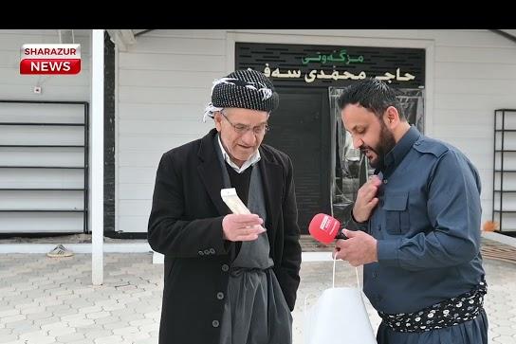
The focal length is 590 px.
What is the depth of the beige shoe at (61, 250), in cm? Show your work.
Opposite edges: (46, 253), (73, 253)
True span across the line of sight ≈ 36.0 cm
Span in pixels = 73 - 46 = 27 px
Distance = focal length × true span / span in pixels = 590 × 36.0 / 27 = 786.7 cm
